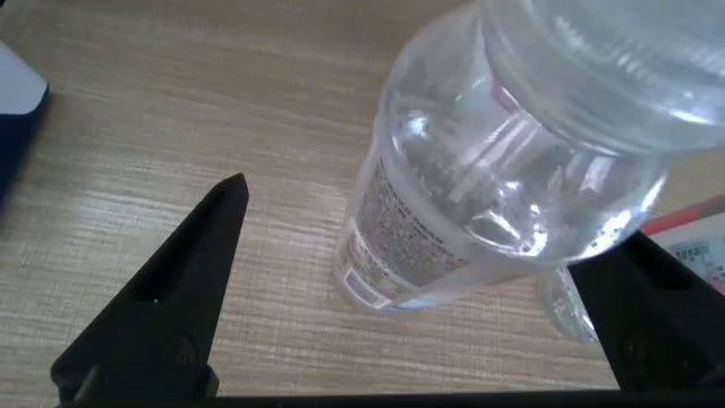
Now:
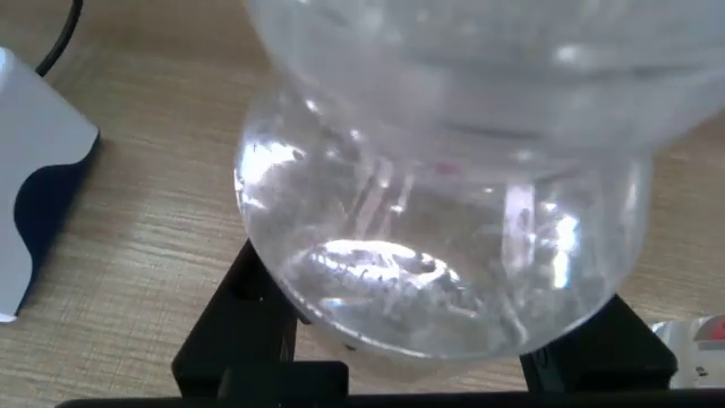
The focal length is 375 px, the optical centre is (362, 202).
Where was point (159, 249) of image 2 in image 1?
[116, 196]
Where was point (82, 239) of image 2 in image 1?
[36, 188]
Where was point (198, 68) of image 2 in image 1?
[148, 25]
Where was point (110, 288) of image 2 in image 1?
[69, 232]
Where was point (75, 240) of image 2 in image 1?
[29, 189]
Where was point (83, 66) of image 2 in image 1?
[24, 18]
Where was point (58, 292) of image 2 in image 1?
[16, 238]
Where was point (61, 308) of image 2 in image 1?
[20, 252]
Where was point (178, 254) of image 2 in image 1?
[135, 200]
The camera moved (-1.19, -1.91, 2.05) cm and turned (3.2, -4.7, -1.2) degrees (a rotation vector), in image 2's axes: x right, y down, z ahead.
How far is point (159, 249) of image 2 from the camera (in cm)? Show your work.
In image 1: (116, 196)
Lens distortion: small
Corrected for the turn = (116, 196) rotated by (-3.2, 4.7, 1.2) degrees = (158, 212)
Parallax in y = 212 - 249 = -37 px
Pixels from centre = 212 - 202 = 10 px
Depth = (focal length × move down - pixels from centre × move ahead) / parallax = (375 × (-1.91) - 10 × 2.05) / (-37) = (-716.25 - 20.5) / (-37) = -736.75 / (-37) = 19.9 cm
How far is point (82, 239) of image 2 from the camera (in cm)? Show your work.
In image 1: (36, 188)
Lens distortion: small
Corrected for the turn = (36, 188) rotated by (-3.2, 4.7, 1.2) degrees = (87, 203)
Parallax in y = 203 - 239 = -36 px
Pixels from centre = 203 - 202 = 1 px
Depth = (focal length × move down - pixels from centre × move ahead) / parallax = (375 × (-1.91) - 1 × 2.05) / (-36) = (-716.25 - 2.05) / (-36) = -718.3 / (-36) = 20.0 cm
